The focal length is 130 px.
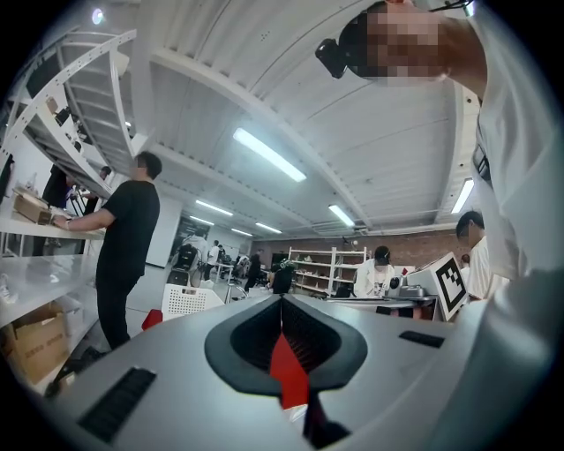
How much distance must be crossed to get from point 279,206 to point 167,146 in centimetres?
324.7

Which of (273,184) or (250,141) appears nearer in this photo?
(250,141)

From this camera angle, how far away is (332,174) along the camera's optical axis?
7.248 ft

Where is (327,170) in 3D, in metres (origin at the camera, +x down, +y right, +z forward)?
(-0.920, 0.753, 2.091)

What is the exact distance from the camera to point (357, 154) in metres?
1.777

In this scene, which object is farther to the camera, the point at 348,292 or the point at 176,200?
the point at 176,200

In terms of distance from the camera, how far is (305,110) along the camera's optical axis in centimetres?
134.1

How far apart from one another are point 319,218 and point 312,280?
7.267ft

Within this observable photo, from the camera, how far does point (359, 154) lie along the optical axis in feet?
5.836

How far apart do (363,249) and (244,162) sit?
14.048 feet

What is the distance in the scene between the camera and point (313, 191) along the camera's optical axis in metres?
3.057

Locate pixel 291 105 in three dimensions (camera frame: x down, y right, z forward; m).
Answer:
(-1.461, 0.120, 1.305)

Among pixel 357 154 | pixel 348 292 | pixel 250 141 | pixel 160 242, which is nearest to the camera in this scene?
pixel 250 141

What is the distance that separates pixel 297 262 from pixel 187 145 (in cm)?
489.8

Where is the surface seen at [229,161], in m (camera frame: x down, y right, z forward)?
(-1.307, -1.063, 2.490)

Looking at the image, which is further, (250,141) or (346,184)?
(346,184)

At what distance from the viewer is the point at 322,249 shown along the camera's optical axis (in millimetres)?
4904

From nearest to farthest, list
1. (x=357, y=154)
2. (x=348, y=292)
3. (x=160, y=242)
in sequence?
(x=357, y=154)
(x=348, y=292)
(x=160, y=242)

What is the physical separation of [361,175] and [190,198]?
5180 millimetres

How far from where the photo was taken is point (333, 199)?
3164mm

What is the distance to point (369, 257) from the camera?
370.9cm

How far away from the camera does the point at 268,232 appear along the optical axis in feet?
18.897

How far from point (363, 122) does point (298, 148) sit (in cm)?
91.8
